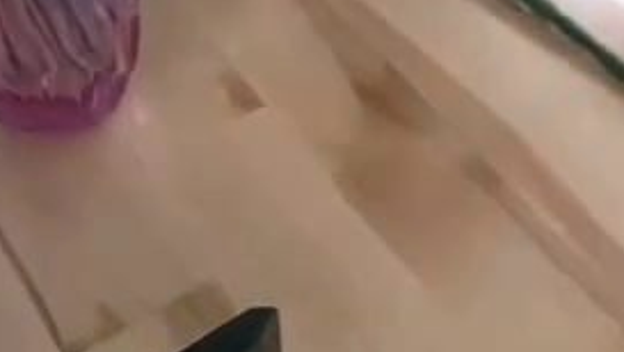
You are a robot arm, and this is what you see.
Need depth of the pink vase at (14, 8) from the camera. Tell me briefly. Roughly 196 mm.
Compare the depth of pixel (515, 30) and pixel (232, 284). Which is farther? Tell me briefly. Pixel (515, 30).
Estimate the true distance between pixel (577, 346) and the pink vase at (14, 8). Tell me briefly. 171 mm
Camera distance of pixel (344, 65)? Tell me briefly. Estimated at 259 mm.
Along the viewing direction, how far away is pixel (222, 8)? Answer in a sentence. That's 275 mm.
camera to pixel (334, 321) distance pls
Answer in a sentence. It's about 208 mm away.
Estimate the distance from the camera to pixel (577, 346). Tell me briefly. Looks like 199 mm.
How far is pixel (232, 284) from pixel (334, 321)? Answer in a sentence. They're about 31 mm apart.
